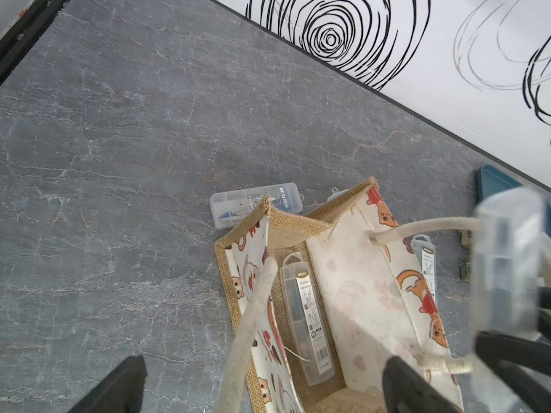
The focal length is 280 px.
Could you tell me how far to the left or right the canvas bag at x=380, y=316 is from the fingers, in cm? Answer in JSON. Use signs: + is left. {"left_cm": -12.7}
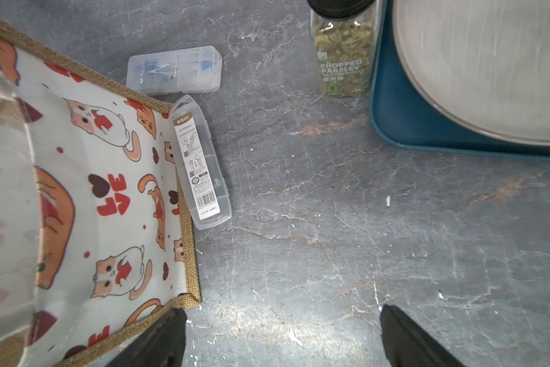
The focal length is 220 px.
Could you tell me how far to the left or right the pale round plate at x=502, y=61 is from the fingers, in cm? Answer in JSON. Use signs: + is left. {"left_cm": -16.6}
